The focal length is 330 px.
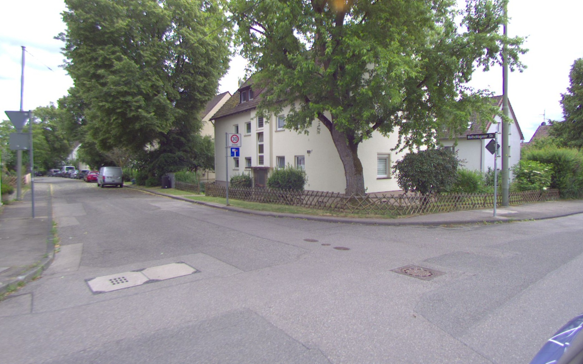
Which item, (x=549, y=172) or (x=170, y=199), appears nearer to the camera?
(x=170, y=199)

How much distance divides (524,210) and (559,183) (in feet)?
36.4

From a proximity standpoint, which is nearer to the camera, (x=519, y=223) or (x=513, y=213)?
(x=519, y=223)

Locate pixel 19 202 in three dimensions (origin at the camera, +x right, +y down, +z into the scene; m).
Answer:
(-13.80, 1.00, 16.95)

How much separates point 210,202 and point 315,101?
7.27m

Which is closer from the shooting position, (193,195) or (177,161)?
(193,195)

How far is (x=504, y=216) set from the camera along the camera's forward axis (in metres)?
11.8

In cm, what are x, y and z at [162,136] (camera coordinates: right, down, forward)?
(-1088, -367, 2816)

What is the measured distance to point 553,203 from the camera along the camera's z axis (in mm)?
16725

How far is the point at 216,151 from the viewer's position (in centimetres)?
3245

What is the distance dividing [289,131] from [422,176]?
11.6 metres

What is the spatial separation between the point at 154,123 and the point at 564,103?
142ft

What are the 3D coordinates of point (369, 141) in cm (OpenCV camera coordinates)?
(441, -221, 1884)

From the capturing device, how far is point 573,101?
1370 inches

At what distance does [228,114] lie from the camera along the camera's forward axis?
3002cm

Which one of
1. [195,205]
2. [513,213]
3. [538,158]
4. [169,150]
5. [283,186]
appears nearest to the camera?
[513,213]

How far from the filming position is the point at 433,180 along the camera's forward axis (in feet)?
41.3

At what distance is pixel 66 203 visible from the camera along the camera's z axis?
53.8ft

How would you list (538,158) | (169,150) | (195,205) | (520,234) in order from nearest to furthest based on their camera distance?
1. (520,234)
2. (195,205)
3. (538,158)
4. (169,150)

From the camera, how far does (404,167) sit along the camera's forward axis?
1325 centimetres

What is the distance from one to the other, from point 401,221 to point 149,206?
10056mm

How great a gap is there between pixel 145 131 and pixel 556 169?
99.6 ft

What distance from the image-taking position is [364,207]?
12.4 m
